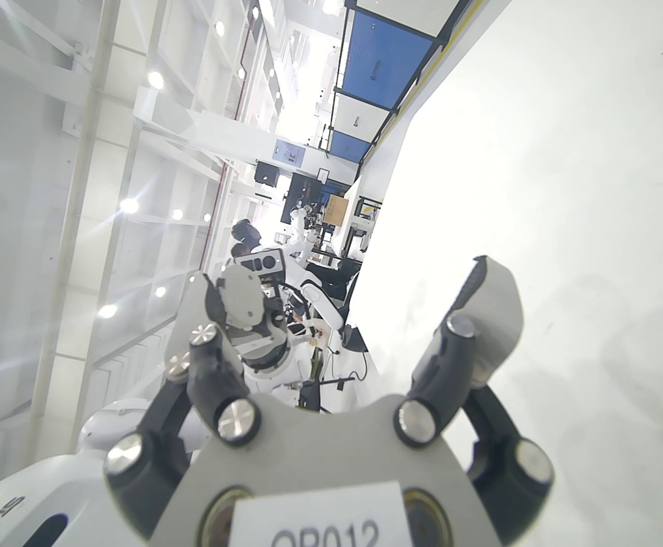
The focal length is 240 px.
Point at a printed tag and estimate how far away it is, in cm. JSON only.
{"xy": [316, 517], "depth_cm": 4.3}
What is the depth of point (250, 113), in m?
5.125
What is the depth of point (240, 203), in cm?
562.1
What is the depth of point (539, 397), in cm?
15.2
